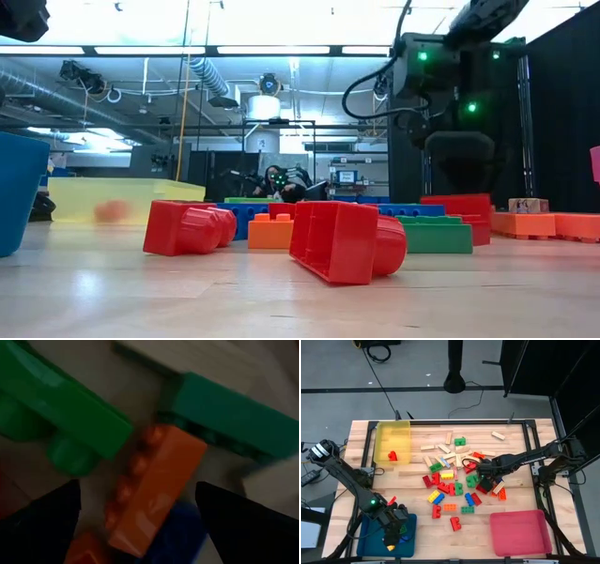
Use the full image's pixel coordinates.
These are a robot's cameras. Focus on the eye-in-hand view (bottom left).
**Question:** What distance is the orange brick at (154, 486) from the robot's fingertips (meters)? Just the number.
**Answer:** 0.017

